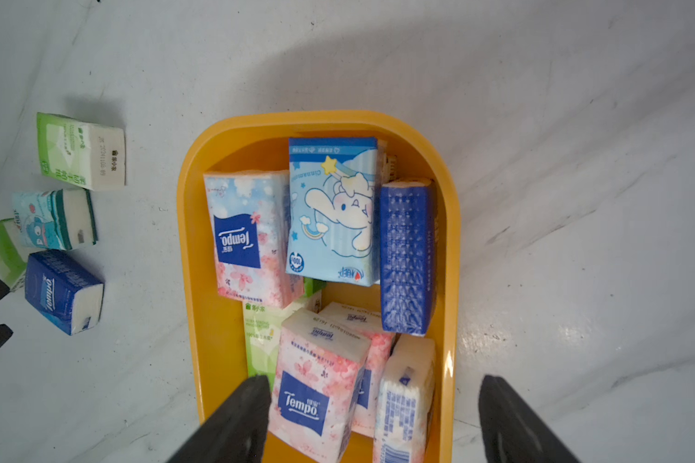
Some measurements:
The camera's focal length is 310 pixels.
Prompt: Is the left half of the image free of the boxed green packet located at x=80, y=149?
Response: no

Prompt: If this photo were cropped to just its right half, would most of the boxed green packet located at x=80, y=149 survive the crop?
Response: no

